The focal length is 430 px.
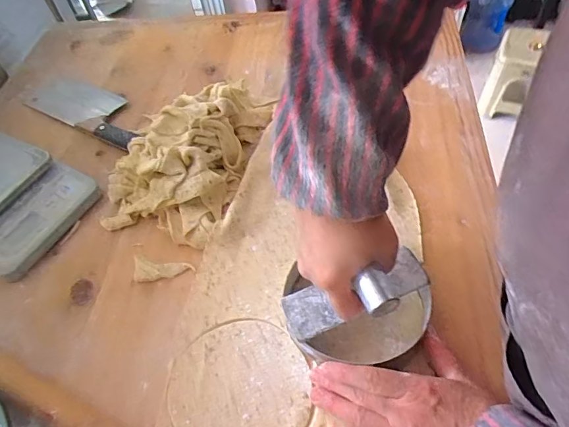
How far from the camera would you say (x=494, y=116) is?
163.0 cm

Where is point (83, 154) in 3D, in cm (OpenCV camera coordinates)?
(-29.1, -8.6, 63.0)

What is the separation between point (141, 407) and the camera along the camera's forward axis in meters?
0.407

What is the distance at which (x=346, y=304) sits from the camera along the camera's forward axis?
35.6 centimetres

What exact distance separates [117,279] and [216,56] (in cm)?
42.8

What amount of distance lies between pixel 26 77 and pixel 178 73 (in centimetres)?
27.2

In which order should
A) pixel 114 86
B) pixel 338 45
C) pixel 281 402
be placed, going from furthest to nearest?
pixel 114 86 > pixel 281 402 > pixel 338 45

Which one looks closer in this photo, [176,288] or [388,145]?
[388,145]

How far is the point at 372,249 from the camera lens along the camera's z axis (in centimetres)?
34.5

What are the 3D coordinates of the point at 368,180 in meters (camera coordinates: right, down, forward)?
(0.061, -0.024, 0.318)

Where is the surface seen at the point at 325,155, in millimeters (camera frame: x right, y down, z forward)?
(29, -41, 307)

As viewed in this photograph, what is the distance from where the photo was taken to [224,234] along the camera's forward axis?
0.507 m

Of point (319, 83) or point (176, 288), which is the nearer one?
point (319, 83)

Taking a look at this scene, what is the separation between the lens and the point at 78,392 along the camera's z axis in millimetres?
415

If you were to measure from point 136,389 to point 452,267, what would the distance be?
34.7cm

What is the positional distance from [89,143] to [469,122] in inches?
21.30

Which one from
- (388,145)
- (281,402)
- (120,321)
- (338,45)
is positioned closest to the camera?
(338,45)

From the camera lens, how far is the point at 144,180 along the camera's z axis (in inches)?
21.74

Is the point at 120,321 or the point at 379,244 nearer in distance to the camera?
the point at 379,244

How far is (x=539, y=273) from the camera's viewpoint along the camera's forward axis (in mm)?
191

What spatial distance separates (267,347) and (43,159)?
39.0 cm

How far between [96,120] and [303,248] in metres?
0.458

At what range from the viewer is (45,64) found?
0.777 metres
